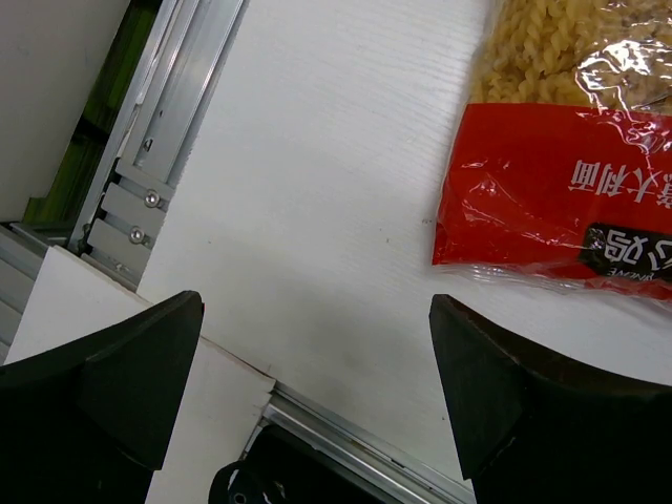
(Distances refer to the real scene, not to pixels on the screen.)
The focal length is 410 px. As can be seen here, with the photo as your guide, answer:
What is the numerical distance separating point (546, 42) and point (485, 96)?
0.03m

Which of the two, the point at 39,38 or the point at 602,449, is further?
the point at 39,38

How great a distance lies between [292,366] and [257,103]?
6.51 inches

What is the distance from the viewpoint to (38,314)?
0.30 meters

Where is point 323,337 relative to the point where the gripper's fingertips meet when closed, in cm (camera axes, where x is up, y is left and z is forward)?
(-3.4, -0.3, 10.7)

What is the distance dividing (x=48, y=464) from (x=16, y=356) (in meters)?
0.30

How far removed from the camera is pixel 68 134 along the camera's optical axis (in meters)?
0.33

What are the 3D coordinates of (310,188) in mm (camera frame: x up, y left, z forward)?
(41, 11, 249)

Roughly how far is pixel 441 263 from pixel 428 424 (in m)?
0.10

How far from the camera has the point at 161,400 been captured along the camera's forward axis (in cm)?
11.6

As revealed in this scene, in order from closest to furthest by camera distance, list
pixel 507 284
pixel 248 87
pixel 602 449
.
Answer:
pixel 602 449
pixel 507 284
pixel 248 87

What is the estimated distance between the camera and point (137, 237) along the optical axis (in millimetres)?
295

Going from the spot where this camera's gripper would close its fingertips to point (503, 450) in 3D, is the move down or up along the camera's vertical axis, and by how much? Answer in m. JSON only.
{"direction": "down", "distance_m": 0.025}

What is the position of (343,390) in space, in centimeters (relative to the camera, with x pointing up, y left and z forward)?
(-8.4, -1.0, 25.7)

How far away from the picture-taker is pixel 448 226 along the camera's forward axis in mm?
206

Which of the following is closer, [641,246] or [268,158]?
[641,246]

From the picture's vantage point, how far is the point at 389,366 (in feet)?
0.82

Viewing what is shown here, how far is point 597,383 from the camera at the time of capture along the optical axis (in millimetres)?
68

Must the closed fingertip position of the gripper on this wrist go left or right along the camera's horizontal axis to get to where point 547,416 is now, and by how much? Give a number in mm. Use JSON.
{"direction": "right", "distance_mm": 43}

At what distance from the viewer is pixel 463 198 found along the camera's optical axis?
200 millimetres

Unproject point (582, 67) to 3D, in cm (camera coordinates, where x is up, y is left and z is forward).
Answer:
(8.1, -10.9, 17.5)

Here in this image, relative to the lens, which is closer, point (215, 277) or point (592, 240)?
point (592, 240)

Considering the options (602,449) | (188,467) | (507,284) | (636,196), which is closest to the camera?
(602,449)

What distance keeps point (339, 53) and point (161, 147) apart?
0.14m

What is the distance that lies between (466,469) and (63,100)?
1.159 ft

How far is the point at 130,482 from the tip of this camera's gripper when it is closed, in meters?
0.08

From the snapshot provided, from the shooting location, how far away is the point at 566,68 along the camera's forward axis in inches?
7.05
